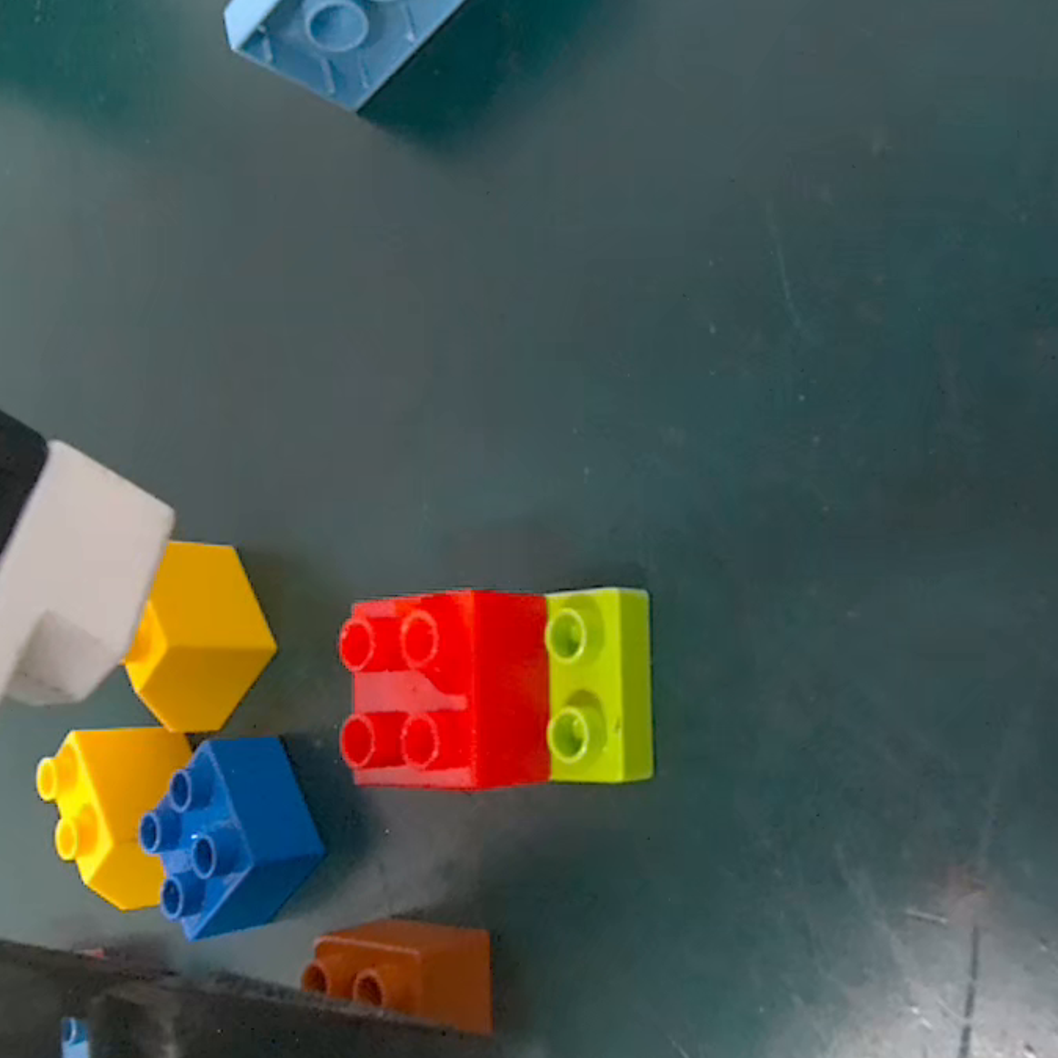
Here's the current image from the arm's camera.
Q1. Considering only width, is the red lego brick @ (443, 655) too wide to pass between fingers opened to 6 cm?
(a) No (b) Yes
A1. a

Q2. Where the yellow brick @ (201, 636) currently is, that's where the red lego brick @ (443, 655) should go; what's the move in the camera's left/right, up/down and forward/back directions?
(a) right by 6.5 cm, up by 0.4 cm and forward by 5.8 cm (b) left by 6.5 cm, up by 0.4 cm and forward by 5.8 cm
A2. b

